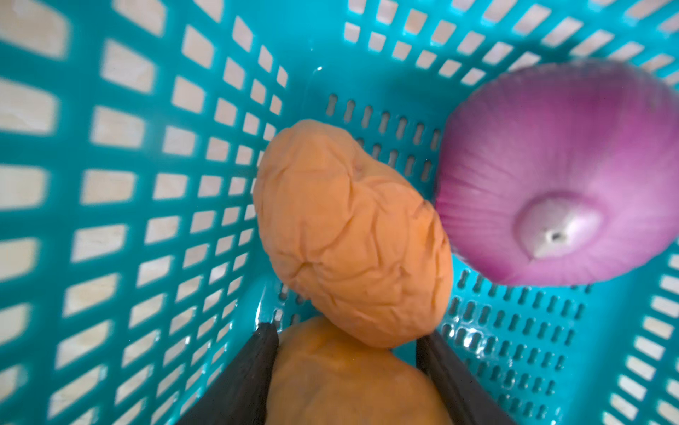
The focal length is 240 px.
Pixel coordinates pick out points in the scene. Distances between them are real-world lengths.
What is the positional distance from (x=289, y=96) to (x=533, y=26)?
0.09 m

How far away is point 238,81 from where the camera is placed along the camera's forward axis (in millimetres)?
70

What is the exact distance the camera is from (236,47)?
0.07 m

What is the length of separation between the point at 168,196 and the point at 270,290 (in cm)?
7.8

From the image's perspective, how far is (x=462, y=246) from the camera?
0.08 metres

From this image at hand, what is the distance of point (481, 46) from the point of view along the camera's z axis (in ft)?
0.27

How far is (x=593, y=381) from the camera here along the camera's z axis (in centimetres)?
13.4

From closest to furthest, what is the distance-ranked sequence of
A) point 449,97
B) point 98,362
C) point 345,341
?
point 98,362 < point 345,341 < point 449,97

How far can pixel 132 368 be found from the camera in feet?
0.21

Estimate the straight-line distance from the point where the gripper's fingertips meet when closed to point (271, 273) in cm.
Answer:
4.8

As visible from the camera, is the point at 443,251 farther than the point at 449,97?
No

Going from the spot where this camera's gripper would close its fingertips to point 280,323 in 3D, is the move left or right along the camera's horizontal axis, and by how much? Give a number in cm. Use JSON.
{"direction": "left", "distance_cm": 3.2}

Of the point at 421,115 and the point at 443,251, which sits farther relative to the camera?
the point at 421,115

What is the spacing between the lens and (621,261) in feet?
0.22

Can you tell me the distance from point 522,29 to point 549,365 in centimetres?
16.4

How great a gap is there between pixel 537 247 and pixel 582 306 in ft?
0.37

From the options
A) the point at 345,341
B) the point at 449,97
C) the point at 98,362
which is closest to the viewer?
the point at 98,362

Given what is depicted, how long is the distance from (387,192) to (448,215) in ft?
0.09

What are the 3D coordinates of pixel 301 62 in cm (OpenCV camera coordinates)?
(-1.8, -5.5, 10.0)

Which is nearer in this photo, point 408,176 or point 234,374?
point 234,374

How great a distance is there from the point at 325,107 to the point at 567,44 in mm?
89

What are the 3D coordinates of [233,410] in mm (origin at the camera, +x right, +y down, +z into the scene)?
(-28, 49, 60)

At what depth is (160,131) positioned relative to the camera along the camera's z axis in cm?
5.2

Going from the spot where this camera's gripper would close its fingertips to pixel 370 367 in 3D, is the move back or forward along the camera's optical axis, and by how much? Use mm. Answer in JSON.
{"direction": "back", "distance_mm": 24}

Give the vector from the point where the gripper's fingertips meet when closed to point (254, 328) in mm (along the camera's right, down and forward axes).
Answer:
(-46, 11, 30)

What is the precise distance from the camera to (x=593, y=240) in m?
0.06

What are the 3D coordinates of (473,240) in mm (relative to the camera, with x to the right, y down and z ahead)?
(42, 12, 77)
